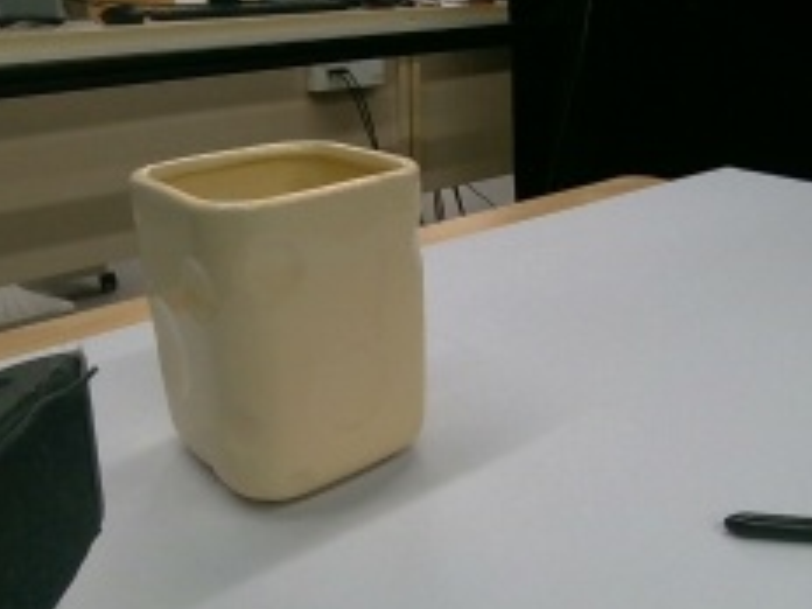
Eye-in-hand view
the cup located at x=278, y=225 width estimate: 3.7 inches.
distance from the cup located at x=278, y=225 to the pen located at x=757, y=526: 7.0 inches.
the cup located at x=278, y=225 longest dimension: 5.2 inches.
camera depth of the pen located at x=757, y=526: 9.5 inches.
the cup located at x=278, y=225 z-depth: 8.8 inches.
